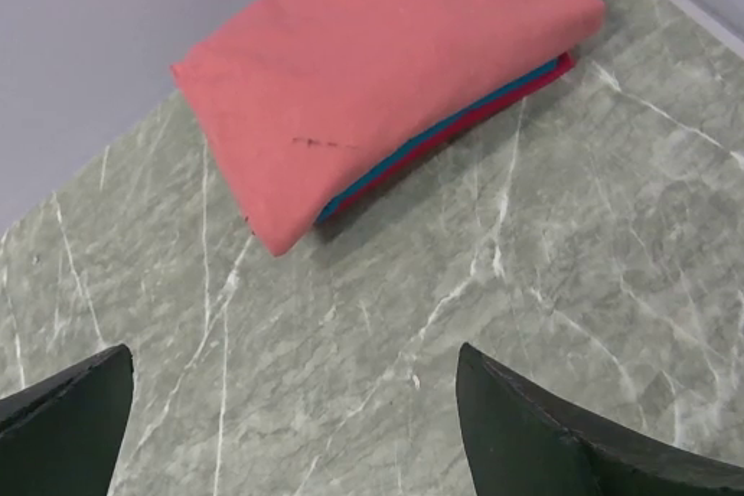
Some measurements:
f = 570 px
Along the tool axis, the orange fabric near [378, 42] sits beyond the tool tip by 29 cm.
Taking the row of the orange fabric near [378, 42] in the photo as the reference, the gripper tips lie below it.
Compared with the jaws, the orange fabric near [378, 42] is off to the right.
